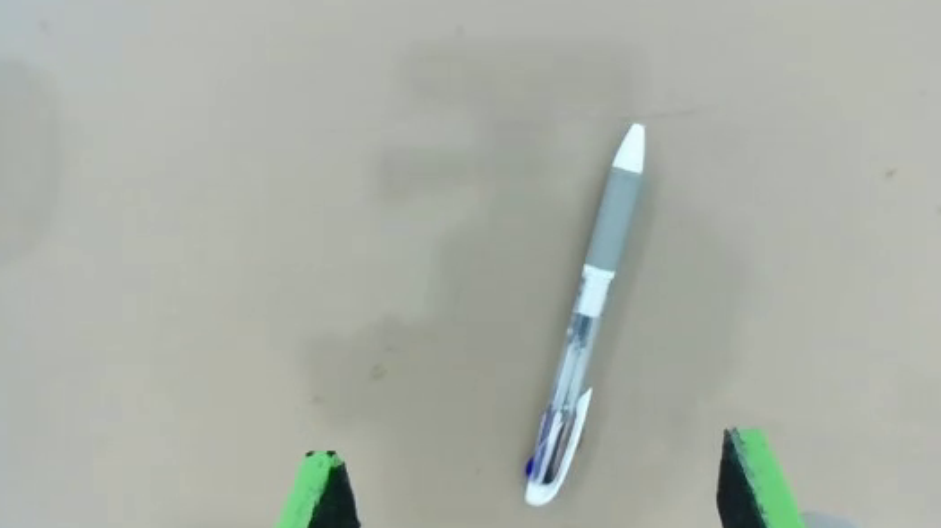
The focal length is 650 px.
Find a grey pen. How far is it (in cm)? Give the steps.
Pixel: (562, 422)
Edge pixels: (539, 505), (643, 127)
Apparent size = √((643 - 539)² + (505 - 127)²) = 392 px
Actual size ≈ 15.0 cm
Depth = focal length × actual size / apparent size = 650 × 15.0 / 392 = 24.9 cm
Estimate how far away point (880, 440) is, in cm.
26.6
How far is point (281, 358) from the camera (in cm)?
22.6
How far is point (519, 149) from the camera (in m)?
0.22
